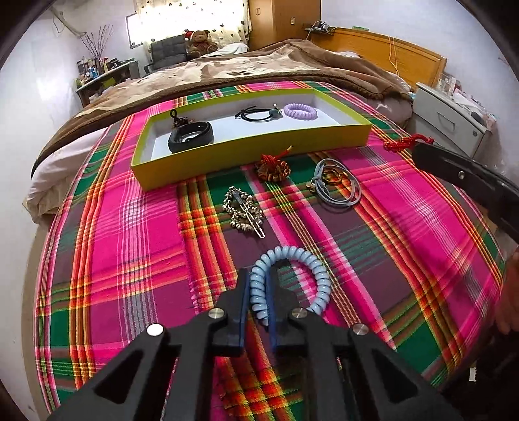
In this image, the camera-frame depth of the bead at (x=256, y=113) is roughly 10.8 inches.
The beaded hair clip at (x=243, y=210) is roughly 1.4 inches across.
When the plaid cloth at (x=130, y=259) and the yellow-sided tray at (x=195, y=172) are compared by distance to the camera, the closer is the plaid cloth.
